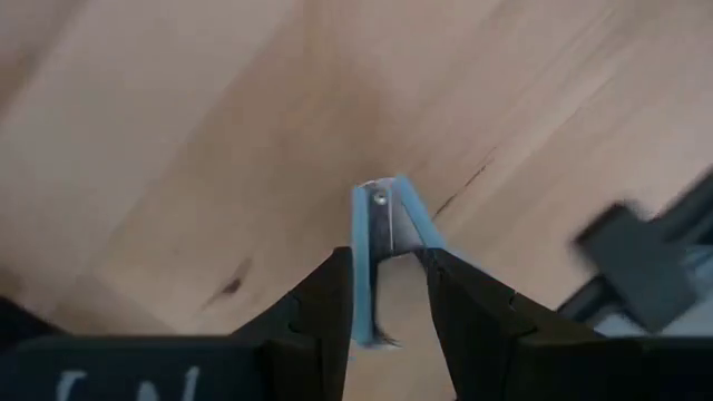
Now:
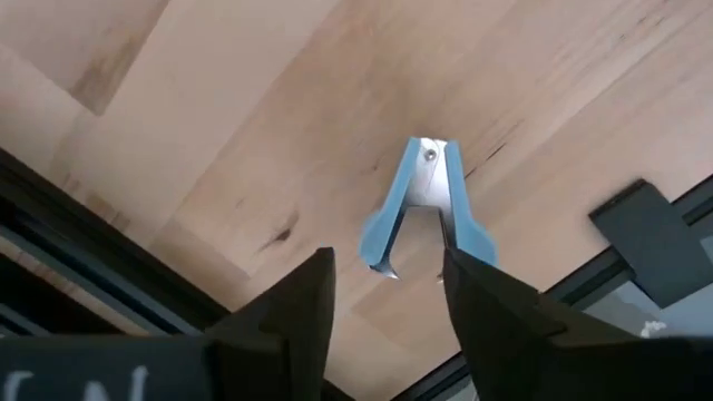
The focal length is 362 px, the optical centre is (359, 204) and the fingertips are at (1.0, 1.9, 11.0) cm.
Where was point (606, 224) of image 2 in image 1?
[594, 246]
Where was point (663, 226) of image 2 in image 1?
[646, 244]
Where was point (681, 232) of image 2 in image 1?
[663, 249]
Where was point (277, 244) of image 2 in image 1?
[225, 297]
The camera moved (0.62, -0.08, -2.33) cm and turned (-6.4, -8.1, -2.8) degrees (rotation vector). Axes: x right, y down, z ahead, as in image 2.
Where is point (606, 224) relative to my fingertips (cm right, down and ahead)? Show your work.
Match in image 1: (594, 246)
Lens distortion: small
Without the rotation = (594, 246) rotated by (6.4, 8.1, 2.8) degrees = (670, 222)
Shift in x = 670 - 606 = 64 px
Pixels from centre = 670 - 359 = 311 px
Depth = (focal length * move right - pixels from centre * move ahead) / shift = (362 * 0.62 - 311 * (-2.33)) / 64 = (224.44 - (-724.63)) / 64 = 949.07 / 64 = 14.8 cm
Right of the camera = (x - centre x) * depth / focal length = (606 - 359) * 14.8 / 362 = 10.1 cm
Down from the camera = (y - centre y) * depth / focal length = (224 - 204) * 14.8 / 362 = 0.8 cm
From the fingertips = (right, down, depth) - fingertips = (10.1, 0.8, 14.8) - (1.0, 1.9, 11.0) = (9.1, -1.1, 3.8) cm
Would the fingertips close on that exact spot? no
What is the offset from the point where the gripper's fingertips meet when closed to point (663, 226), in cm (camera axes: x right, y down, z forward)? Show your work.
Match in image 1: (646, 244)
Lens distortion: small
Without the rotation = (646, 244) rotated by (6.4, 8.1, 2.8) degrees = (736, 223)
Shift in x = 736 - 663 = 73 px
Pixels from centre = 736 - 359 = 377 px
Depth = (focal length * move right - pixels from centre * move ahead) / shift = (362 * 0.62 - 377 * (-2.33)) / 73 = (224.44 - (-878.41)) / 73 = 1102.85 / 73 = 15.1 cm
Right of the camera: about 12.9 cm
Down from the camera: about 0.9 cm
From the fingertips = (right, down, depth) - fingertips = (12.9, 0.9, 15.1) - (1.0, 1.9, 11.0) = (11.9, -1.0, 4.1) cm
Would the fingertips close on that exact spot? no
